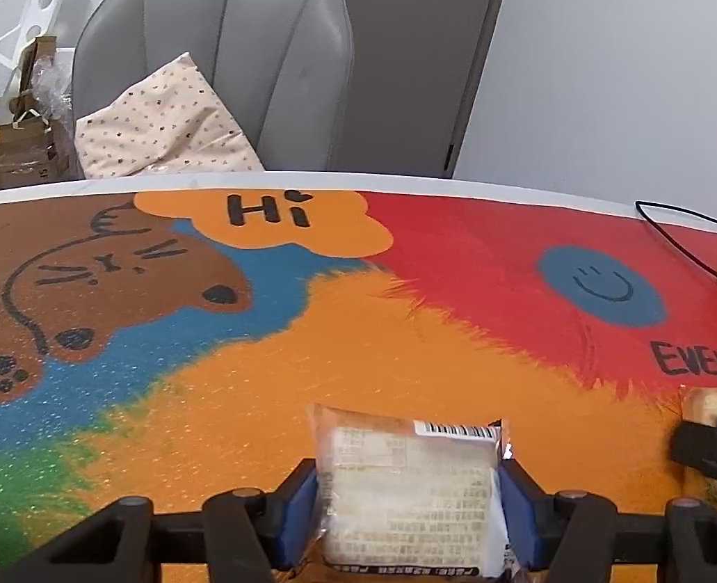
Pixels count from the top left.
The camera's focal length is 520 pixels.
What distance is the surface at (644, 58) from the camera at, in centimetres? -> 96.9 cm, roughly.
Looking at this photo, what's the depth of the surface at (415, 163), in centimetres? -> 199.0 cm, roughly.
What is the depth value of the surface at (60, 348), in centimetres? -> About 20.4 cm from the camera.
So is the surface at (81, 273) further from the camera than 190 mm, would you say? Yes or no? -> yes
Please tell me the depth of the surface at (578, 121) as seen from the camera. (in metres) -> It's roughly 1.225 m from the lens.
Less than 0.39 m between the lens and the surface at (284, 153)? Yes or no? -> no
